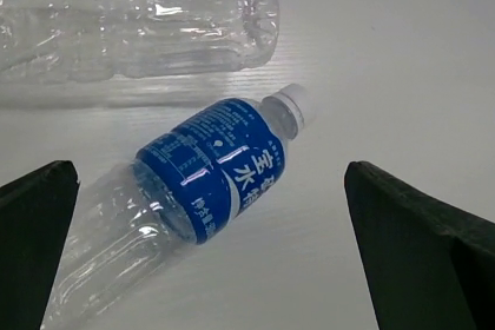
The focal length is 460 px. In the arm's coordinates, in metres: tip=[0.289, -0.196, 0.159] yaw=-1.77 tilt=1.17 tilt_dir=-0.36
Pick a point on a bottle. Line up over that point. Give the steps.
Bottle: at (37, 33)
Spot straight below the gripper: (136, 202)
Error right in the image ≈ -0.066 m
Error up in the image ≈ 0.101 m
Image right, in the arm's axes = (cos(yaw), sin(yaw)) = (cos(-1.77), sin(-1.77)) = (-0.198, -0.980)
Image up, in the arm's axes = (-sin(yaw), cos(yaw)) = (0.980, -0.198)
Move = error right × image right + error up × image up = -0.066 × (-0.198, -0.980) + 0.101 × (0.980, -0.198) = (0.112, 0.045) m
Target = tip + move = (0.289, -0.196) + (0.112, 0.045) = (0.401, -0.151) m
Length of the move = √(0.112² + 0.045²) = 0.121 m
Lined up to begin with (within 0.02 m)? 0.121 ≥ 0.02, so no
